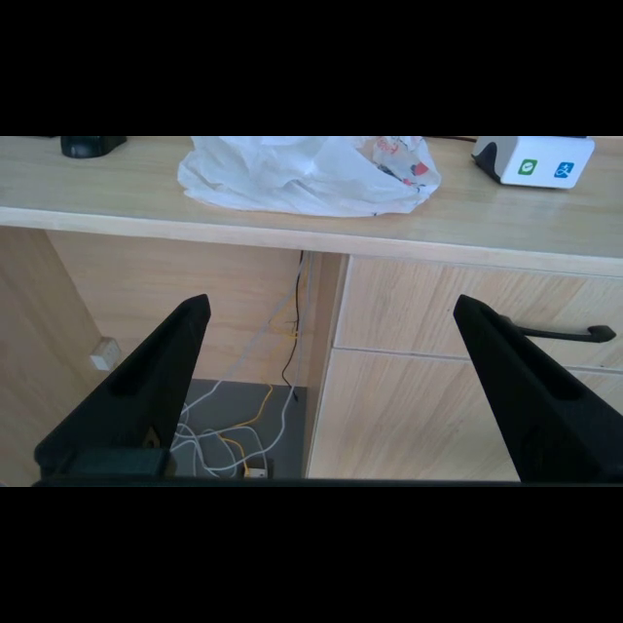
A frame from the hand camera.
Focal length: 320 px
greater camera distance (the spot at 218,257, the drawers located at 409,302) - The spot at 218,257
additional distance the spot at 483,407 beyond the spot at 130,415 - 39.3 cm
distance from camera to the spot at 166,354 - 9.4 cm
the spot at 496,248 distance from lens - 29.6 cm
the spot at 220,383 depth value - 126.2 cm
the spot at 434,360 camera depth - 40.3 cm
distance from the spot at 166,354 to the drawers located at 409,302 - 28.8 cm
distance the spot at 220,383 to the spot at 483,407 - 100.7 cm
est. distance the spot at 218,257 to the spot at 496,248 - 75.6 cm
